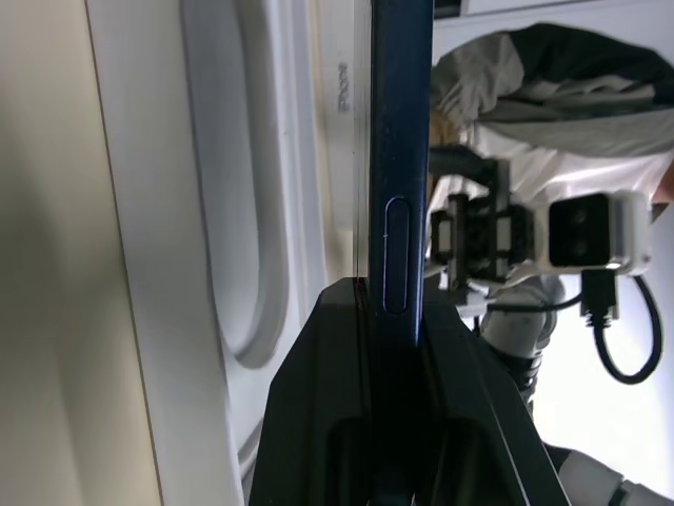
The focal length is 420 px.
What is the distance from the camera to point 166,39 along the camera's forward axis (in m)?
0.092

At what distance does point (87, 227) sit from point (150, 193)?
0.016 m

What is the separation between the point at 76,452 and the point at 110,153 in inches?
2.74

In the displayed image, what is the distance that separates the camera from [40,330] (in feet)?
0.277

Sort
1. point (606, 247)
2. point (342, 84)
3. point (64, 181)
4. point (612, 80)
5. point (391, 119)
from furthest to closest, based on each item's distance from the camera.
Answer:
point (612, 80), point (342, 84), point (606, 247), point (64, 181), point (391, 119)

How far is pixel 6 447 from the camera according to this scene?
0.262 ft

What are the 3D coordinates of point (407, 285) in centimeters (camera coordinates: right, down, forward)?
(1.1, 0.5, 6.5)

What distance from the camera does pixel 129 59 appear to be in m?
0.091

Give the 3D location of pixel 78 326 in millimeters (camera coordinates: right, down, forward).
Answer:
(-59, 16, 93)

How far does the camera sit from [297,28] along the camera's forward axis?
0.638ft

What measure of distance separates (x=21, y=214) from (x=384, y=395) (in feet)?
0.253

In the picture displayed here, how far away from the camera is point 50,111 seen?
0.085 meters

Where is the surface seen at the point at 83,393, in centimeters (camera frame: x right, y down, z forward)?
(-6.0, 3.2, 9.5)

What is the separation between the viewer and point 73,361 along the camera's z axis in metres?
0.092

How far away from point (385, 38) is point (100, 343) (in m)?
0.092

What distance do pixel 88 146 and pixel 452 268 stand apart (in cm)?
22.0

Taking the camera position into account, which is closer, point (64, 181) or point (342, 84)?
point (64, 181)

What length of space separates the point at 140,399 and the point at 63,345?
0.024 metres

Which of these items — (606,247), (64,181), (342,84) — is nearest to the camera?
(64,181)

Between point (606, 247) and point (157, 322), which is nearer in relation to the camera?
point (157, 322)

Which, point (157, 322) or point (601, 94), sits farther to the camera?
point (601, 94)

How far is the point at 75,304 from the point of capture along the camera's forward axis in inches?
3.61

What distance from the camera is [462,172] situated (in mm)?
260
